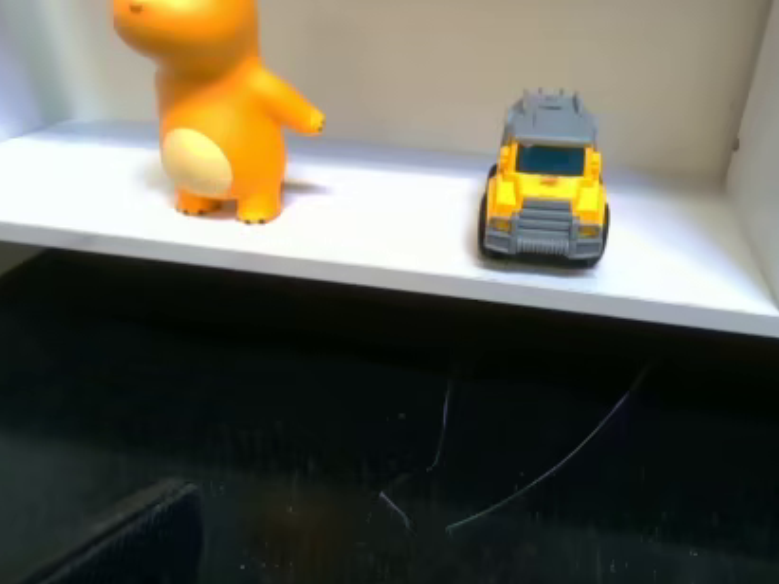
Question: Which way would a fan aimed from the orange toy at (x=226, y=103) at the yellow toy truck at (x=543, y=217) push the air, left or right as seen by the camera?
Answer: right

Question: A scanner reads this picture one horizontal line at a time, beginning with the bottom line. Which of the orange toy at (x=226, y=103) or the yellow toy truck at (x=543, y=217) does it reach first?
Answer: the yellow toy truck

Question: If the image were rotated 180 degrees in its own plane, which side of the orange toy at (x=226, y=103) would the yellow toy truck at (x=543, y=217) be on, left or right?
Answer: left

Question: If a gradient fades the image to black at its bottom edge, which of the orange toy at (x=226, y=103) or the yellow toy truck at (x=543, y=217) would be dimmed more?
Answer: the yellow toy truck

